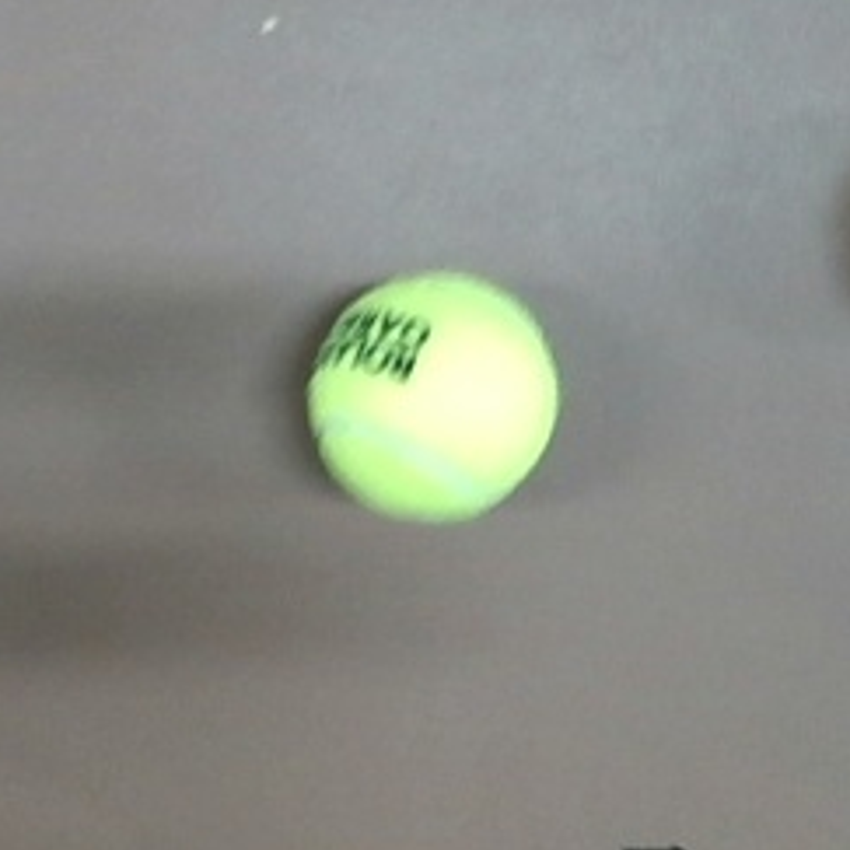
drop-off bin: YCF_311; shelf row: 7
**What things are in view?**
A yellow-green tennis ball with dark lettering sits on a plain grey surface.

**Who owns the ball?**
Can't tell from the photo

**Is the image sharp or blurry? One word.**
Blurry

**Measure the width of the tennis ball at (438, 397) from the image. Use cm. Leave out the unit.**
7

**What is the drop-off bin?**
YCF_311

